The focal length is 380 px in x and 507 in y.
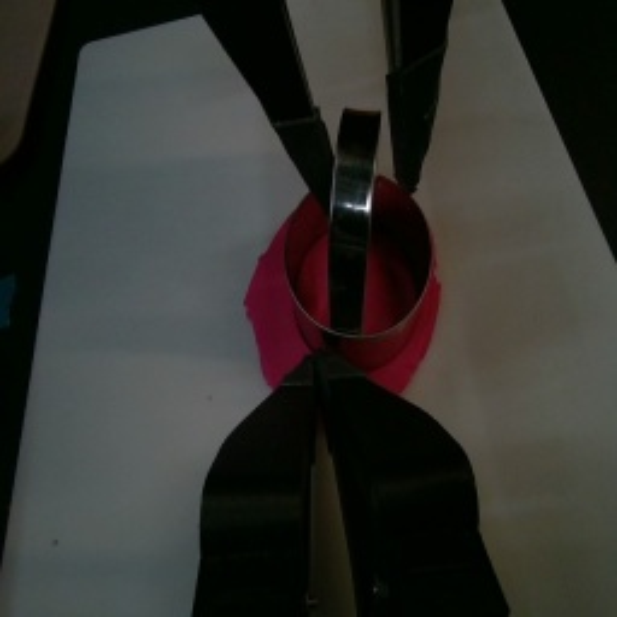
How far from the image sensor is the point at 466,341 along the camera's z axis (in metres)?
0.16

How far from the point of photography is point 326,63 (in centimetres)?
22.0

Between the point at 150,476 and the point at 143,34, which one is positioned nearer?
the point at 150,476

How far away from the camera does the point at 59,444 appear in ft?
0.54

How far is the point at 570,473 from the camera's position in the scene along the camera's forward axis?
5.41 inches

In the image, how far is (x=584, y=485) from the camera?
0.14 metres

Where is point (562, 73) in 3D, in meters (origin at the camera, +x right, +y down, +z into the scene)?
(0.137, -0.098, 0.202)

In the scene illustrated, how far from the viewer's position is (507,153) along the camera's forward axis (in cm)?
18.7

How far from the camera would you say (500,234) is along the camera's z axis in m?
0.17

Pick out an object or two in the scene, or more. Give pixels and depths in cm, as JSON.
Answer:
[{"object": "white board", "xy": [145, 290], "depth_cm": 18.5}]

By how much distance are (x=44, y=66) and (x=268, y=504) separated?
0.28m

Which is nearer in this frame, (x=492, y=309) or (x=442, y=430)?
(x=442, y=430)

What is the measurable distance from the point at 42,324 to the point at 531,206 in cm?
24.1

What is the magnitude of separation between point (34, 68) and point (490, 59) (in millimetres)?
283

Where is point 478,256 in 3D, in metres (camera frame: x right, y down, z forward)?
(0.076, -0.019, 0.169)

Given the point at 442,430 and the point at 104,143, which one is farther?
the point at 104,143

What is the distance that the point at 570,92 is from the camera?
197 mm

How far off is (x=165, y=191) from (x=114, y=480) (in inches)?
4.44
